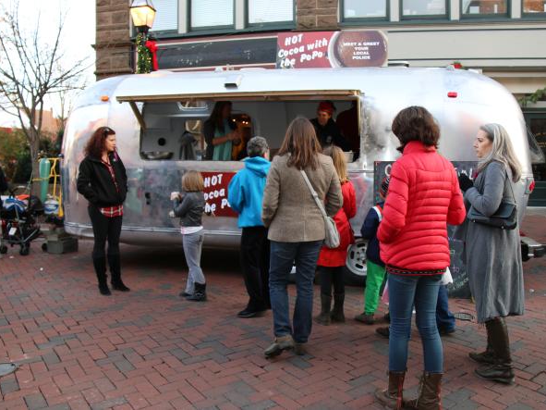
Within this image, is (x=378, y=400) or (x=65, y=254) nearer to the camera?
(x=378, y=400)

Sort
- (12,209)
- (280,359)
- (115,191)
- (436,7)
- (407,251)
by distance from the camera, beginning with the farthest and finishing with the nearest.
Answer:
(436,7), (12,209), (115,191), (280,359), (407,251)

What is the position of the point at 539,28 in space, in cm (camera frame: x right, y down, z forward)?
(649, -431, 1264)

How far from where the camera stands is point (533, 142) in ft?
22.8

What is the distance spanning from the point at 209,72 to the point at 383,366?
15.5ft

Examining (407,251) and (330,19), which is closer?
(407,251)

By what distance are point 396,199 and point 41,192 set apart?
1108 cm

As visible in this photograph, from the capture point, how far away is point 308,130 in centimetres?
400

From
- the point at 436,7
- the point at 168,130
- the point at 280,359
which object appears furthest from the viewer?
the point at 436,7

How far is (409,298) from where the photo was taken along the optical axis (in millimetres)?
3148

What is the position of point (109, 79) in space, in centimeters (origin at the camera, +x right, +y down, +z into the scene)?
(-240, -184, 771)

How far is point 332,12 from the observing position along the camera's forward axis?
44.0 feet

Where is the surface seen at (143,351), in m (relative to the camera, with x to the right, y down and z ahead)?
(-1.06, 1.20, 4.30)

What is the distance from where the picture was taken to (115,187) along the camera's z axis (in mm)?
6104

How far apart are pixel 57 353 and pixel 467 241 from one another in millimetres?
3344

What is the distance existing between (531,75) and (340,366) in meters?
11.5

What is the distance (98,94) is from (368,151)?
3.93 meters

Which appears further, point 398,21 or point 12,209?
point 398,21

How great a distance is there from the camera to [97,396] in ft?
11.4

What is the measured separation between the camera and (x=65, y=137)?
25.4 ft

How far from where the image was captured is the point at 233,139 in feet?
24.4

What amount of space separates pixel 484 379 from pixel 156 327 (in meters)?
2.87

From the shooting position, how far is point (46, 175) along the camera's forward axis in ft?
39.1
